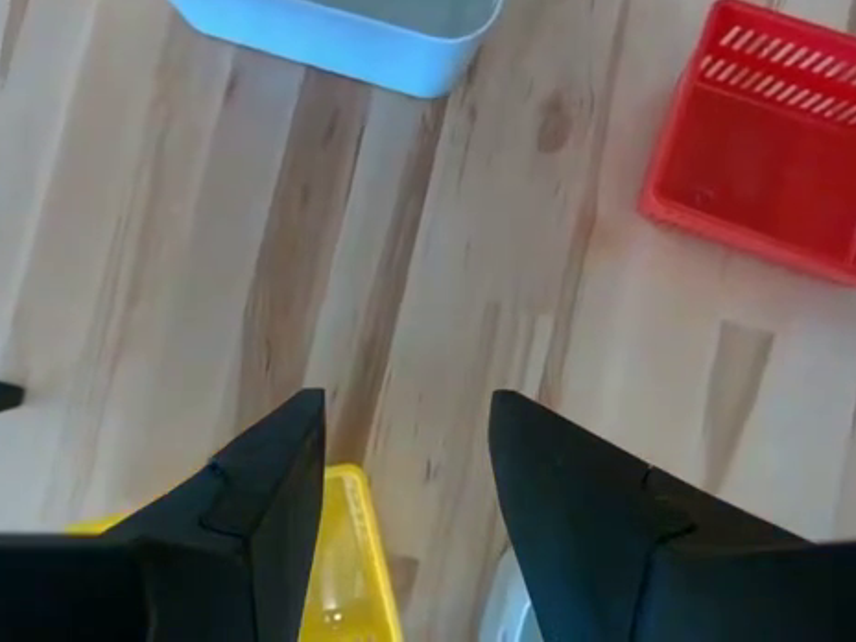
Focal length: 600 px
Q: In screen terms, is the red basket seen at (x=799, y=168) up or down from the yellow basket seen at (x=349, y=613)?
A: up
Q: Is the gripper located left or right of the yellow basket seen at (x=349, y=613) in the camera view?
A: right
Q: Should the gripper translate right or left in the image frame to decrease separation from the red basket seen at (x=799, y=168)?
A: right
